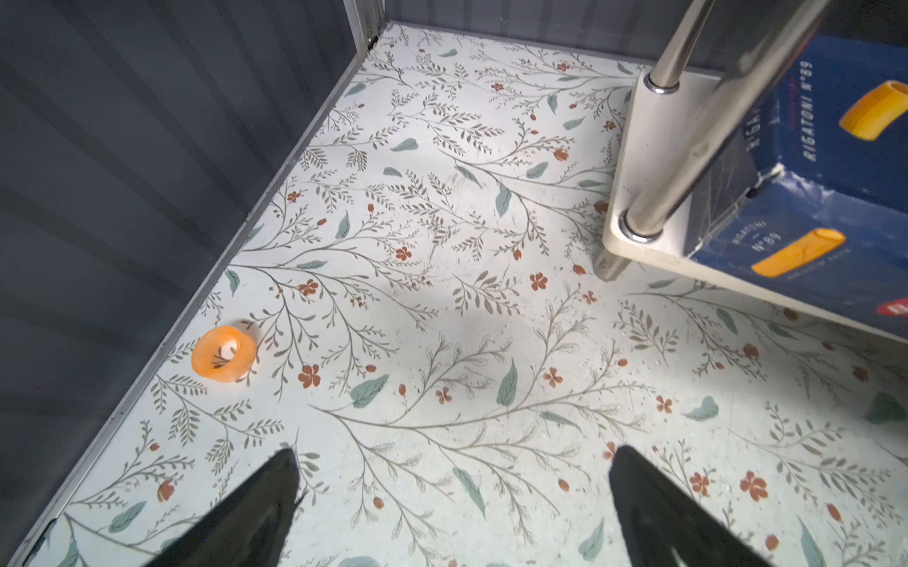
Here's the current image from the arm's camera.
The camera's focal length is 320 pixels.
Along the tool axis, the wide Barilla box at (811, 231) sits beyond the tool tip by 92 millimetres.
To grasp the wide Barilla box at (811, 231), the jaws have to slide right.
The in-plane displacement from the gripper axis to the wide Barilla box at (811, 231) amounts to 183 millimetres right and 38 millimetres up.
